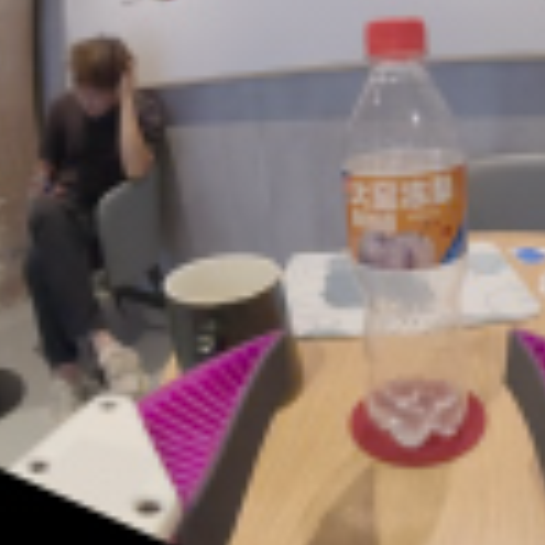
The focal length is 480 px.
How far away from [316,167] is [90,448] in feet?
5.030

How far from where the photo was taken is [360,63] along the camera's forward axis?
4.305 ft

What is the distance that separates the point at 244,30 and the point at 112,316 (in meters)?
1.529

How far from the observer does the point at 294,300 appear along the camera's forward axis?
0.515 metres

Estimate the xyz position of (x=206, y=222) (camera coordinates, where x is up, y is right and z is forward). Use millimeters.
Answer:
(190, -270, 1939)

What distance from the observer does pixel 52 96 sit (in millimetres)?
2264

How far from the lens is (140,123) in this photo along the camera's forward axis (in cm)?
173.8

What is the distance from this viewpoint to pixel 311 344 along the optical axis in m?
0.430

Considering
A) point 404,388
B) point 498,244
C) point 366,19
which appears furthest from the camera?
point 366,19

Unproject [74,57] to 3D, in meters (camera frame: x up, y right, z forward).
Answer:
(0.713, -0.774, 1.540)

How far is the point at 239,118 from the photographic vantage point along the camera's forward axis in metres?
1.652

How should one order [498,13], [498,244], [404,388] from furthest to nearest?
[498,13] > [498,244] > [404,388]

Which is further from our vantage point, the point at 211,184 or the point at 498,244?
the point at 211,184

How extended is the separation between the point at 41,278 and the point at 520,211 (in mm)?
1423

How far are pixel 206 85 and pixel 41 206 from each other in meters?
0.750

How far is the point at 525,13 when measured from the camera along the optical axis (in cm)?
99.7

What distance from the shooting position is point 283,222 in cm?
173.4

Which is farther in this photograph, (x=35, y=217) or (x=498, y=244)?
(x=35, y=217)

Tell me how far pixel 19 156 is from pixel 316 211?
69.20 inches

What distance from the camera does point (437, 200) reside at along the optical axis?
0.684ft

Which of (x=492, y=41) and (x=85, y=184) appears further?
(x=85, y=184)

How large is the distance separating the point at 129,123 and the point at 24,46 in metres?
1.195

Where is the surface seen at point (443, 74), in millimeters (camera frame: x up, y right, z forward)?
(556, 473, 1216)
